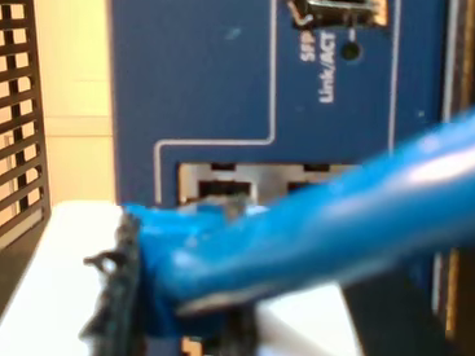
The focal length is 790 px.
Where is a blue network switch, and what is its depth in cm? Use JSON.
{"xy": [224, 84], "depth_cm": 11.9}
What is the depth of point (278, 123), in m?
0.119
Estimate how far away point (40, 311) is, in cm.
8.3
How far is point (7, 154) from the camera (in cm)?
51.5
